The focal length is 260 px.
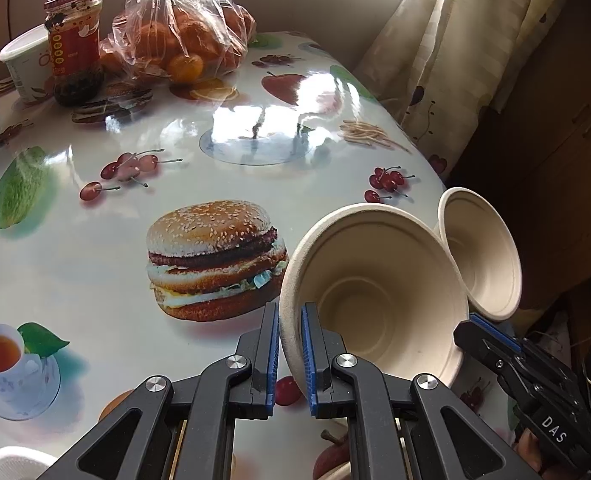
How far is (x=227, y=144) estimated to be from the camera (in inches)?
8.38

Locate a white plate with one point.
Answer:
(13, 474)

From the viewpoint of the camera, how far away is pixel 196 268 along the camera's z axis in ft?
0.511

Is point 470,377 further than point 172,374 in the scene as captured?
Yes

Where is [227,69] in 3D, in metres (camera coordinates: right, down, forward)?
(-0.079, -0.204, 0.256)

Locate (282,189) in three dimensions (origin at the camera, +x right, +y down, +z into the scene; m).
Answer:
(-0.011, -0.041, 0.208)

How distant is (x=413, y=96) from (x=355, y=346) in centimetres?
43.4

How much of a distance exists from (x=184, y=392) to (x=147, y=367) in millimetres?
73

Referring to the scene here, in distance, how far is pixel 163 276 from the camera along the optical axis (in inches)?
5.72

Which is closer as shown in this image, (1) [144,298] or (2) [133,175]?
(1) [144,298]

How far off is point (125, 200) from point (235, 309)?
11.1cm

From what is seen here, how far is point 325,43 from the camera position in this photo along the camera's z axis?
48.6 centimetres

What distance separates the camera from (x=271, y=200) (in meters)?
0.200

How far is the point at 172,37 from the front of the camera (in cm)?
19.0

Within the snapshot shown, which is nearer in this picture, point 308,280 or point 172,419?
point 172,419

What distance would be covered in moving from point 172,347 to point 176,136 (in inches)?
6.76

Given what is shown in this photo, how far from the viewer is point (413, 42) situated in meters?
0.422

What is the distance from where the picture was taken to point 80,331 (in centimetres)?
10.9
